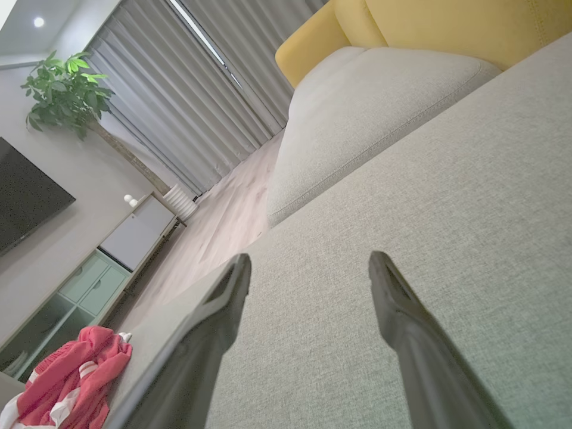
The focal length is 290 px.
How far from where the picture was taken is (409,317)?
73mm

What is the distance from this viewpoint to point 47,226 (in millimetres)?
2463

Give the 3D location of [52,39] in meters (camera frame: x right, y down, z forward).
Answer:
(-2.566, -1.927, 3.410)

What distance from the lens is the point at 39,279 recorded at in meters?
2.189

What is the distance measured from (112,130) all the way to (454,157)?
13.846 ft

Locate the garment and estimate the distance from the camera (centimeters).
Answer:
[72, 381], 42.1 centimeters

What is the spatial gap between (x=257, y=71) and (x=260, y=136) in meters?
0.727

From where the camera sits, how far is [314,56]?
2557 mm

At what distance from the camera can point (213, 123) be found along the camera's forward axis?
3817 millimetres

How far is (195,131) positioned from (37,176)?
5.840 ft

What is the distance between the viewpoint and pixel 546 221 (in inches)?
6.57

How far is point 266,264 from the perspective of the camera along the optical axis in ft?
1.217

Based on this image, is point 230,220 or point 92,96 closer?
point 230,220

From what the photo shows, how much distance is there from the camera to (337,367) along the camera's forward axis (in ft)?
0.627

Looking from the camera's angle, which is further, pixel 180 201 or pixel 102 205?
pixel 180 201

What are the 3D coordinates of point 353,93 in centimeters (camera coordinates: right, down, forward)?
(18.5, -33.2, 82.6)

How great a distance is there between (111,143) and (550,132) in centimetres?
376.3

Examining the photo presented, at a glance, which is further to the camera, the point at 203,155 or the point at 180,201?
the point at 203,155
